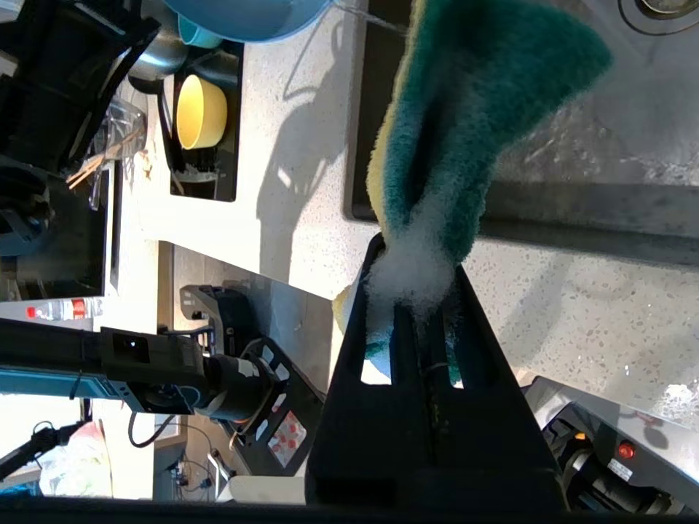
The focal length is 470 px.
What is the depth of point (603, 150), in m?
0.54
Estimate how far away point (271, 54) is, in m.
0.69
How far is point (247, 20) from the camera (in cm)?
42.8
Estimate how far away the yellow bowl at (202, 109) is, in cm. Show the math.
True size ≈ 10.8 cm
Endpoints: (198, 148), (205, 81)
Size in the image = √((205 − 198)² + (148 − 81)²) = 67 px
Depth = focal length × true size / size in the image = 470 × 10.8 / 67 = 75.8 cm
